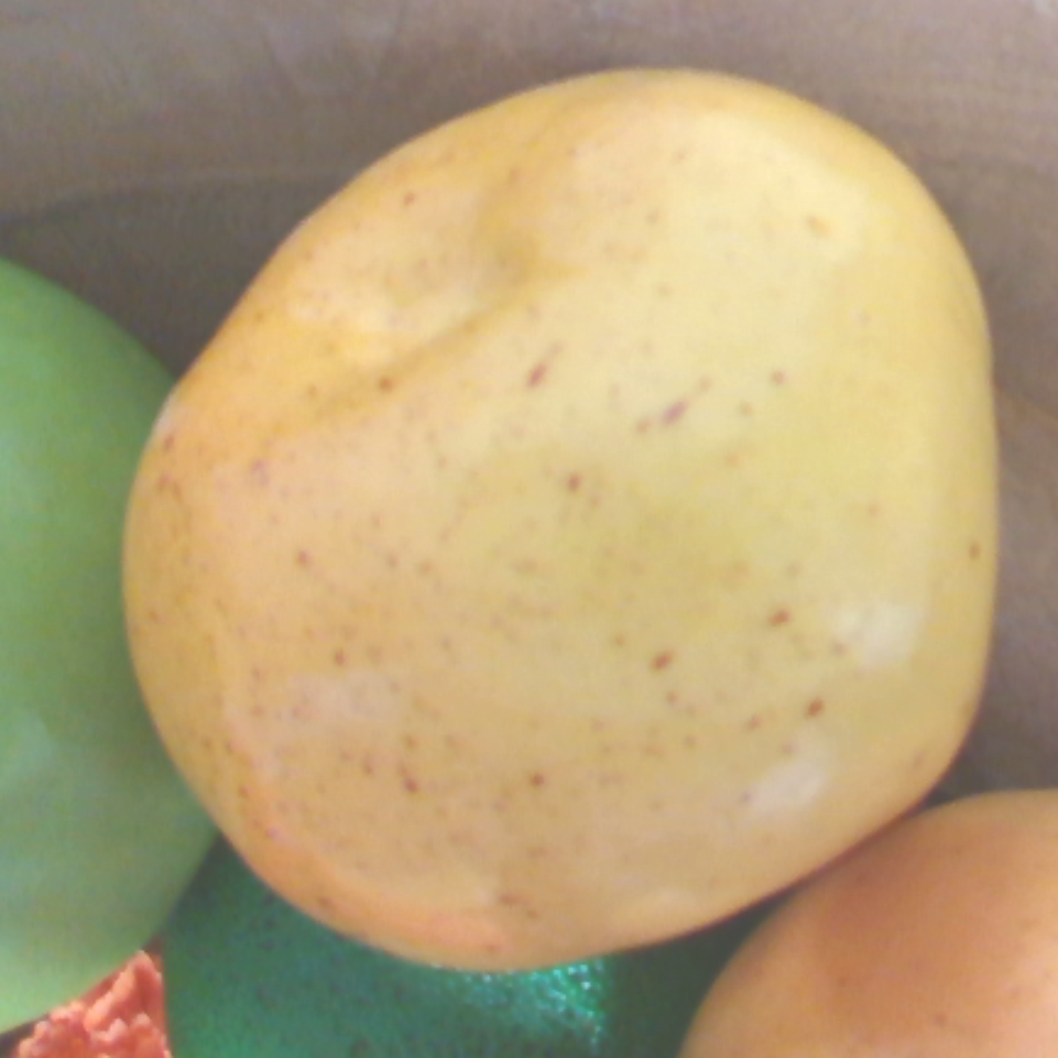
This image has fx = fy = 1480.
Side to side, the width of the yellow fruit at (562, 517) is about 70 mm.
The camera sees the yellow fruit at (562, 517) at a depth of 99 mm.
